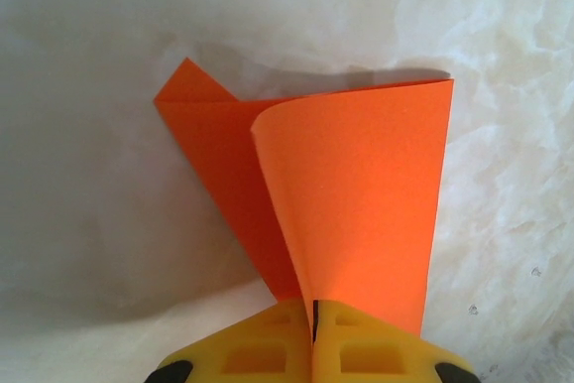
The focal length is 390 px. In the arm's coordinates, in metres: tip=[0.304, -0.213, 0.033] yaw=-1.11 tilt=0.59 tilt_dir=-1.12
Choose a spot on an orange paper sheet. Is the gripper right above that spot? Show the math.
Orange paper sheet: pixel (327, 196)
Where the gripper would land: (280, 282)
Error right in the image ≈ 0.016 m
Error up in the image ≈ 0.022 m
Image right, in the arm's axes = (cos(yaw), sin(yaw)) = (cos(-1.11), sin(-1.11)) = (0.445, -0.896)
Image up, in the arm's axes = (-sin(yaw), cos(yaw)) = (0.896, 0.445)
Move = error right × image right + error up × image up = 0.016 × (0.445, -0.896) + 0.022 × (0.896, 0.445) = (0.027, -0.005) m
New position = tip + move = (0.304, -0.213) + (0.027, -0.005) = (0.331, -0.218) m
Distance to move = √(0.027² + (-0.005)²) = 0.027 m
Lined up (within 0.02 m)? 0.027 ≥ 0.02, so no
